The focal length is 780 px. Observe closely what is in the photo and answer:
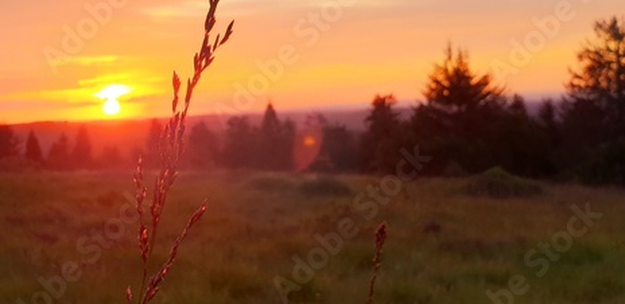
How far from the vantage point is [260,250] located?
9.44 metres

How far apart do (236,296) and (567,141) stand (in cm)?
4471

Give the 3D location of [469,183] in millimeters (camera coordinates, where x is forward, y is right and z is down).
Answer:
(22638, 4283, 878)

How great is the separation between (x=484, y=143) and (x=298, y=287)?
34.8 m

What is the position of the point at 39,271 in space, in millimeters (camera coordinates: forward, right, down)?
(7896, -2851, 1255)

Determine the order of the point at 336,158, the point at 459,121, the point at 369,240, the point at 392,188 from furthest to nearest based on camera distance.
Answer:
the point at 336,158
the point at 459,121
the point at 392,188
the point at 369,240

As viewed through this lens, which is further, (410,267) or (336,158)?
(336,158)

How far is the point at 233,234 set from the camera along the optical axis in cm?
1125

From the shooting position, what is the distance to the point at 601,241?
35.4 feet

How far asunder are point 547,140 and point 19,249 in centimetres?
3719

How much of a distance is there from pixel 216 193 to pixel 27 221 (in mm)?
10197

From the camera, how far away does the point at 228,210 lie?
16.4m

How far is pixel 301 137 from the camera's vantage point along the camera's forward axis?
78951mm

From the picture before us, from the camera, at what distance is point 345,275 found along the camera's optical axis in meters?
8.26

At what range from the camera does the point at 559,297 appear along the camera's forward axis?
736 centimetres

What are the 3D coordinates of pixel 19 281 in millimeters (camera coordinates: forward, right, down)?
(7175, -2792, 1248)

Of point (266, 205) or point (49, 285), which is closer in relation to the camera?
point (49, 285)

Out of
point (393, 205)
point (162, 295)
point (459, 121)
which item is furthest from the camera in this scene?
point (459, 121)

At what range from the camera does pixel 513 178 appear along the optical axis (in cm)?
2329

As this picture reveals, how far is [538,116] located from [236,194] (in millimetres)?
33562

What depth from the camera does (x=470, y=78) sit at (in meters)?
43.6

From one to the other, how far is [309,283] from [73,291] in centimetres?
215

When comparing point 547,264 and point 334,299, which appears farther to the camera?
point 547,264
